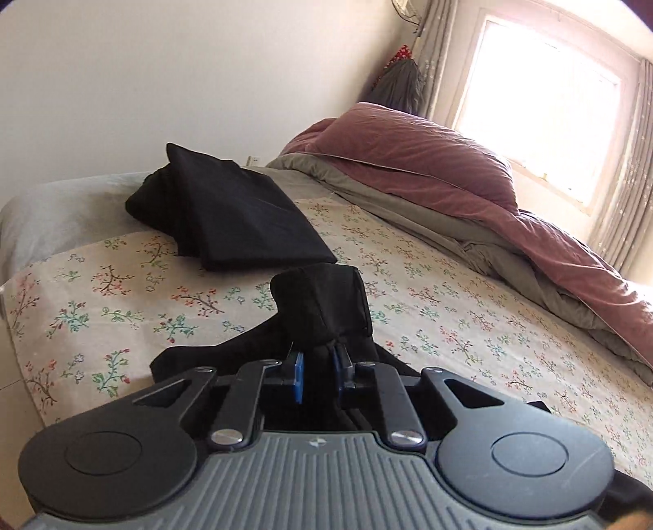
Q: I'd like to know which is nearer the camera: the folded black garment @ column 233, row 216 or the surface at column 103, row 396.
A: The surface at column 103, row 396, I think.
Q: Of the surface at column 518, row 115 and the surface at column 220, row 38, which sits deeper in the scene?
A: Probably the surface at column 518, row 115.
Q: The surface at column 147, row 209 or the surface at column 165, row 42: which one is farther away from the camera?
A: That's the surface at column 165, row 42.
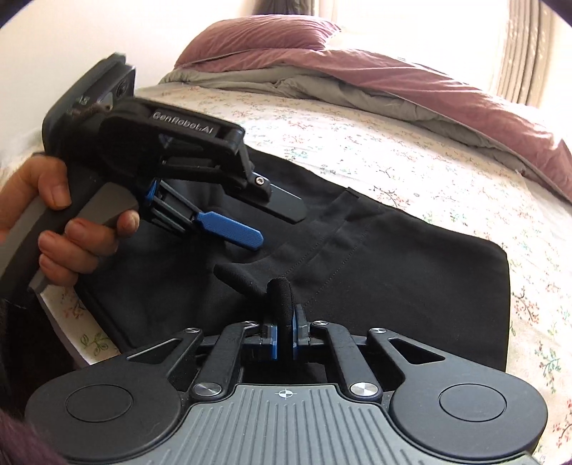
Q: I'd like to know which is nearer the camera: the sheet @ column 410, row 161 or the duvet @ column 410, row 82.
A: The sheet, I think.
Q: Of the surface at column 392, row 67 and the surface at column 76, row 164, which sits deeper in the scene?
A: Probably the surface at column 392, row 67.
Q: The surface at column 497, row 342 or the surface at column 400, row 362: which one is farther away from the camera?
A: That's the surface at column 497, row 342.
